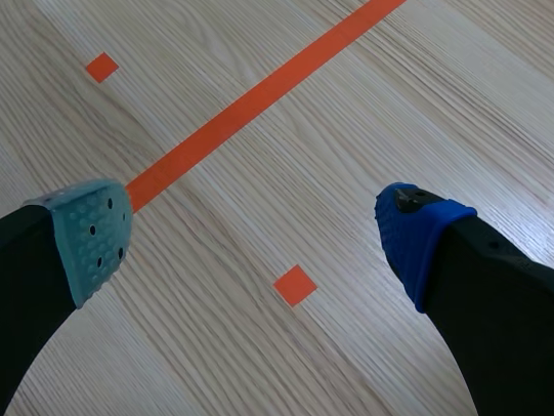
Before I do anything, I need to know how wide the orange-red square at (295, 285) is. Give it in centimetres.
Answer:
around 2.1 cm
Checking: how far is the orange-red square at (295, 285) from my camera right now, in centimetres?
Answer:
around 24.9 cm
